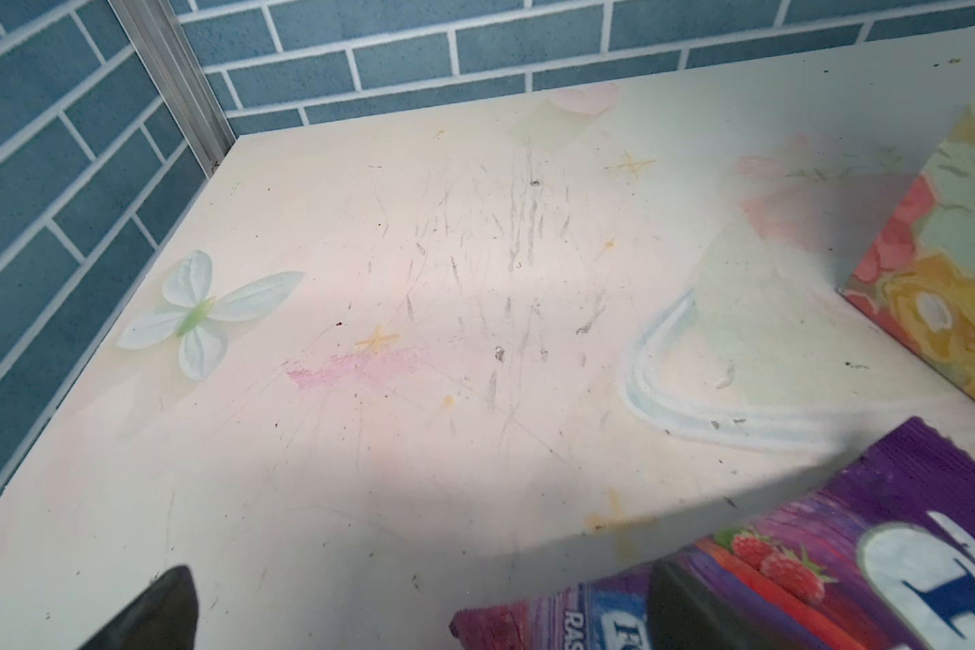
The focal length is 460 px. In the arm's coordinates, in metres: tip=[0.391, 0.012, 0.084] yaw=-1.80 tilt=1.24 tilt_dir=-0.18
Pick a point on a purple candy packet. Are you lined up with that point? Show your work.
Purple candy packet: pixel (910, 579)
Spot straight below the gripper: (455, 640)
Gap right in the picture ≈ 0.129 m
Gap up in the picture ≈ 0.007 m
Picture right, in the arm's axes = (cos(yaw), sin(yaw)) = (cos(-1.80), sin(-1.80)) = (-0.227, -0.974)
Picture up, in the arm's axes = (-sin(yaw), cos(yaw)) = (0.974, -0.227)
Move = gap right × picture right + gap up × picture up = 0.129 × (-0.227, -0.974) + 0.007 × (0.974, -0.227) = (-0.022, -0.127) m
Goal = tip + move = (0.391, 0.012) + (-0.022, -0.127) = (0.369, -0.115) m
Distance to move = √((-0.022)² + (-0.127)²) = 0.129 m
Lined up (within 0.02 m)? 0.129 ≥ 0.02, so no
